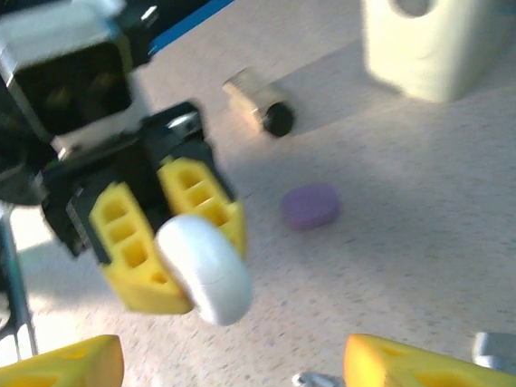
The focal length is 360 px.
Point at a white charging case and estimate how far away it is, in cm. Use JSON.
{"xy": [205, 267], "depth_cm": 12.7}
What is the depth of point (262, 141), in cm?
45.3
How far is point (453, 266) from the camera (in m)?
0.308
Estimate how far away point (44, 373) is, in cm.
7.0
